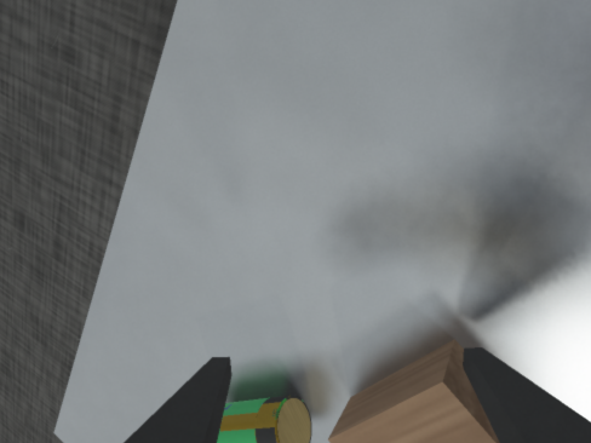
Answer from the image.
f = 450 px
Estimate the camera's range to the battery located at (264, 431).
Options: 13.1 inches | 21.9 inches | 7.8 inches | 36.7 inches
7.8 inches
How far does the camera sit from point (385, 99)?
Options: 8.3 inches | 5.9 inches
5.9 inches
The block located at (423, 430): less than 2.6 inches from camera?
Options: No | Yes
No
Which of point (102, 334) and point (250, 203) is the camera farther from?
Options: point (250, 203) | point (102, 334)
point (102, 334)
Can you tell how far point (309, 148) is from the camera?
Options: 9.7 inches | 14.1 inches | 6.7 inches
6.7 inches
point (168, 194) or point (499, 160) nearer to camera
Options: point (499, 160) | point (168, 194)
point (499, 160)
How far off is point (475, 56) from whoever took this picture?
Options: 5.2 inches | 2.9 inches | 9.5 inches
5.2 inches
